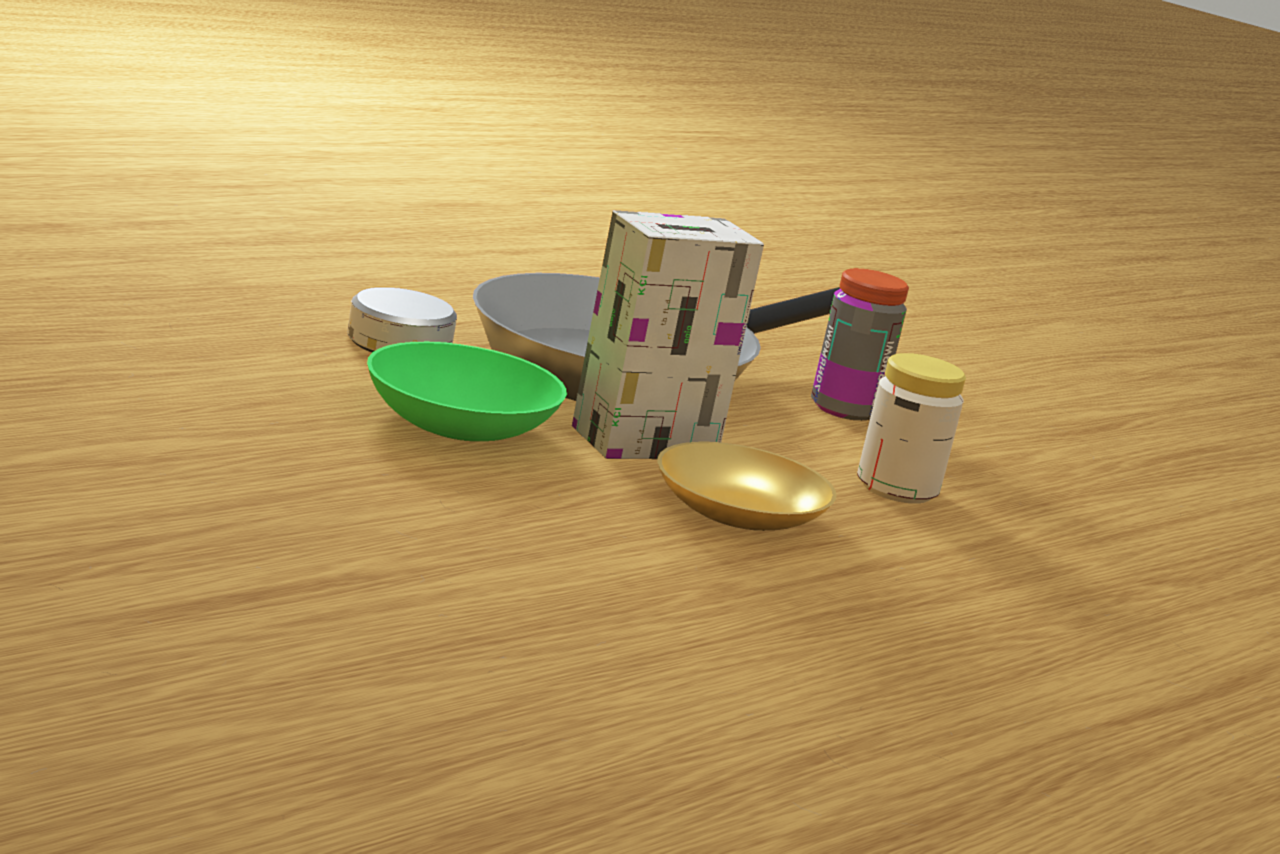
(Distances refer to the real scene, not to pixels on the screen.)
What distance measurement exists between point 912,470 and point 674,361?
195mm

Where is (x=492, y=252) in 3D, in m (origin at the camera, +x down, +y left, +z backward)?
(-0.169, 0.143, -1.938)

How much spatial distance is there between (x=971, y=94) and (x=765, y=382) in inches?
77.60

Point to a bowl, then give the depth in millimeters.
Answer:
(745,485), 1446 millimeters

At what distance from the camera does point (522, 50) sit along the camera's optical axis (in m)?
3.075

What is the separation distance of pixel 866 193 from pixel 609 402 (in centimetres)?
116.8

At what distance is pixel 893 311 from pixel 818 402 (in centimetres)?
10.0

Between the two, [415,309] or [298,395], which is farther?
[415,309]

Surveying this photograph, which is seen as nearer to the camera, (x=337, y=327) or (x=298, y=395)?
(x=298, y=395)

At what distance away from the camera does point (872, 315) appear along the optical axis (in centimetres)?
162.2

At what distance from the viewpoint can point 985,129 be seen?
3.207 meters

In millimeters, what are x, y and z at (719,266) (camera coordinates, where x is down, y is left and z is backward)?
(-115, -57, -1439)

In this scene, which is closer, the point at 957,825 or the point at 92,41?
the point at 957,825

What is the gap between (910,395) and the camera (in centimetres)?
146.6

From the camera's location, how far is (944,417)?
1.470 metres

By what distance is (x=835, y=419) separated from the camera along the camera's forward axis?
1.651 meters

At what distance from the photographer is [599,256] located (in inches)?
78.76

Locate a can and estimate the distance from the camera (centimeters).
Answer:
[399, 318], 157.1 centimeters

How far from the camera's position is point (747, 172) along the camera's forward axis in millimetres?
2529
